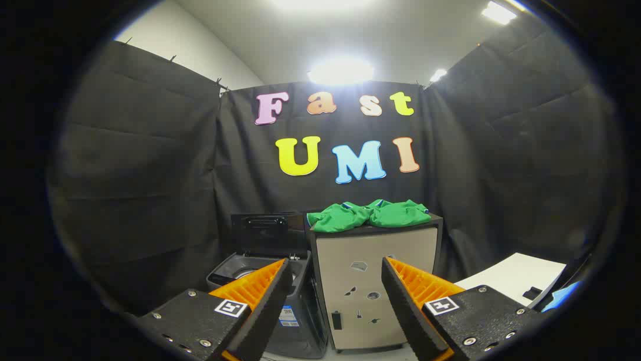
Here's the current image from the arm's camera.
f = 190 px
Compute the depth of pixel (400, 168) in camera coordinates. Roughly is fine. 128 centimetres.
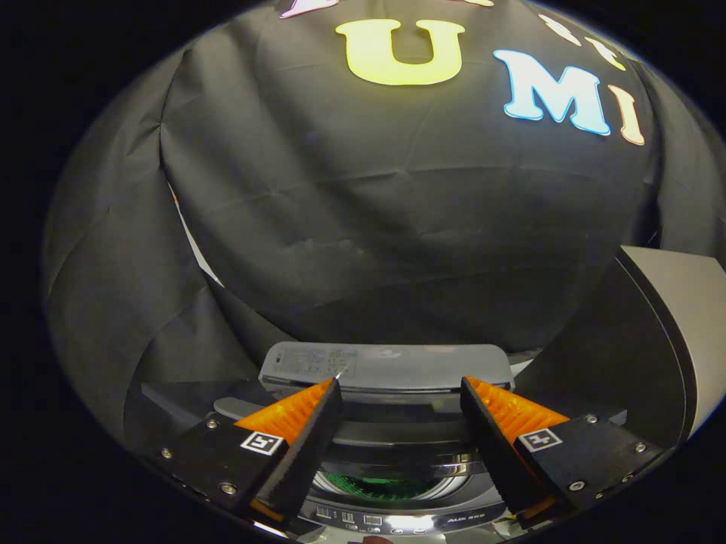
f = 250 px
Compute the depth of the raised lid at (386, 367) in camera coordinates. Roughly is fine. 32 centimetres.
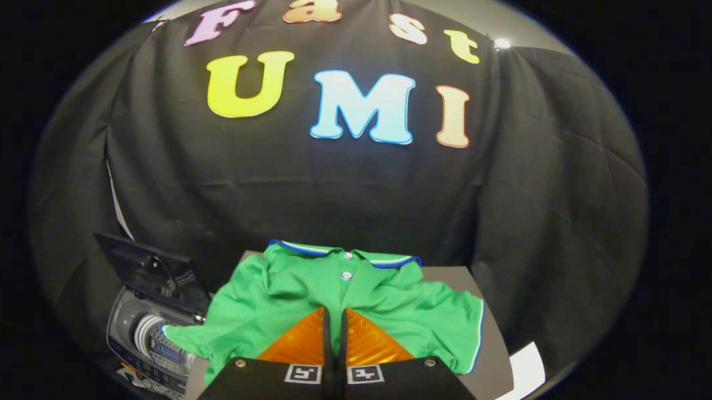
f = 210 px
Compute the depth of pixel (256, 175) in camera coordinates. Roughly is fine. 70 centimetres.
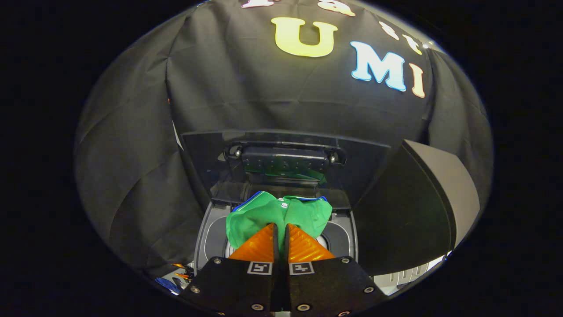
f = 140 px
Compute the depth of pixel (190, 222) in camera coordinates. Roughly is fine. 64 centimetres.
